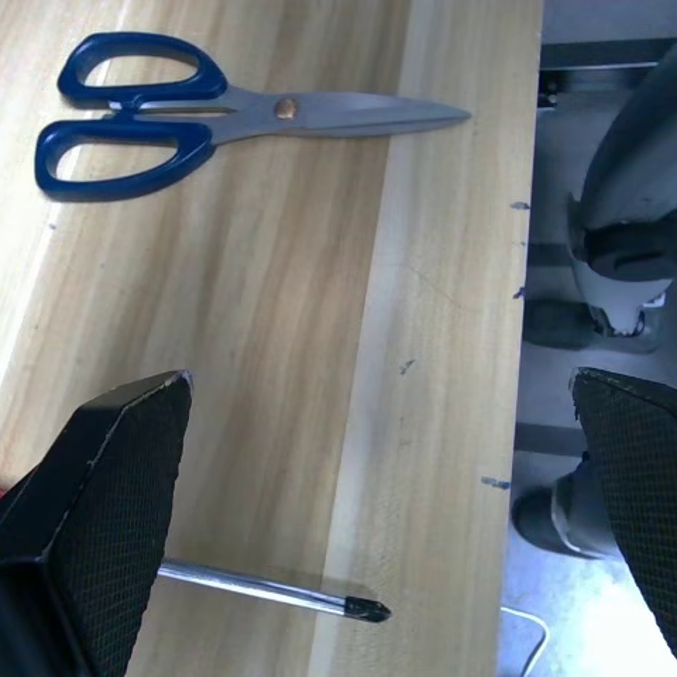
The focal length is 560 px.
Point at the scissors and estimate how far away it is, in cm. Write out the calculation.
Location: (313, 113)
Edges: (107, 117), (468, 117)
Span in the image = 468 - 107 = 361 px
True span ≈ 15.4 cm
Distance = focal length × true span / span in the image = 560 × 15.4 / 361 = 23.9 cm
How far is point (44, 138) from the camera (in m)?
0.241
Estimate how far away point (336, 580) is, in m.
0.181
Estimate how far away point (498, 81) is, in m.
0.228
